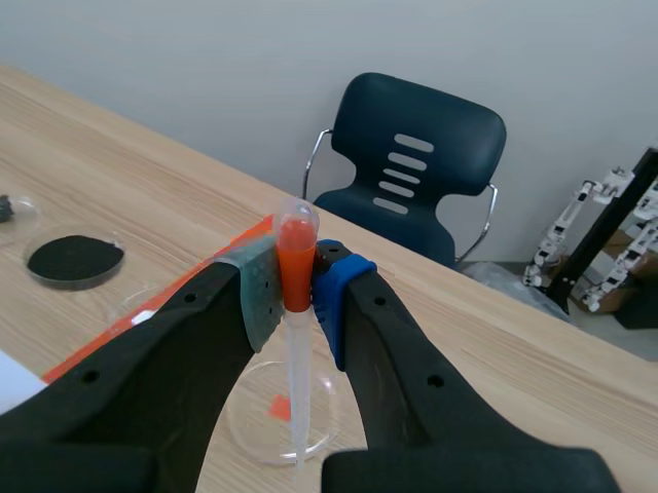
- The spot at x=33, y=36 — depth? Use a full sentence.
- The depth of the spot at x=33, y=36 is 94.1 centimeters.
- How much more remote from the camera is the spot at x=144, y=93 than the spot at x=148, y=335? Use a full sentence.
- Along the depth axis, the spot at x=144, y=93 lies beyond the spot at x=148, y=335 by 100.5 centimeters.
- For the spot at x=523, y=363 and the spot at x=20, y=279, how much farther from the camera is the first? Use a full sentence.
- Along the optical axis, the spot at x=523, y=363 is offset behind the spot at x=20, y=279 by 7.0 centimeters.
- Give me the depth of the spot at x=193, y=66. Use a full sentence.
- The depth at the spot at x=193, y=66 is 105.1 centimeters.
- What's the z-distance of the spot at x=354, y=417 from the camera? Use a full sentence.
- The spot at x=354, y=417 is at a depth of 34.0 centimeters.
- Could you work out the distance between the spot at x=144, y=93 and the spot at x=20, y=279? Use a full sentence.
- A straight line from the spot at x=144, y=93 to the spot at x=20, y=279 would be 85.9 centimeters long.
